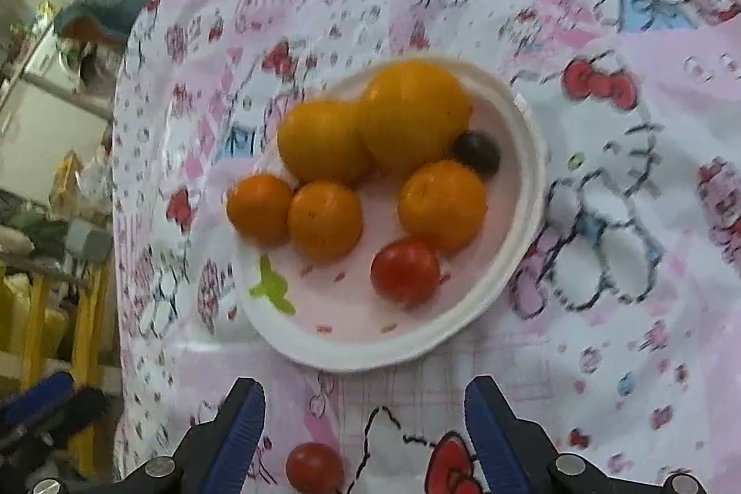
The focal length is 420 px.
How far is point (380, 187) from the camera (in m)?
0.247
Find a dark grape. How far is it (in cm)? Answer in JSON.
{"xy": [476, 151], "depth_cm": 19.6}
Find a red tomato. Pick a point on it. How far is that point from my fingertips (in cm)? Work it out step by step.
Where the fingertips would meet: at (366, 395), depth ≈ 12.9 cm
Red tomato: at (405, 271), depth ≈ 19.1 cm
Forward = object depth - fingertip depth = 19.1 - 12.9 = 6.2 cm
Right of the fingertips ≈ 1.9 cm
Down from the fingertips ≈ -4.1 cm
Distance = sqrt(forward^2 + right^2 + down^2) = sqrt(6.2^2 + 1.9^2 + (-4.1)^2) = 7.7 cm
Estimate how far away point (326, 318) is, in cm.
23.2
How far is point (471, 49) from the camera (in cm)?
22.6
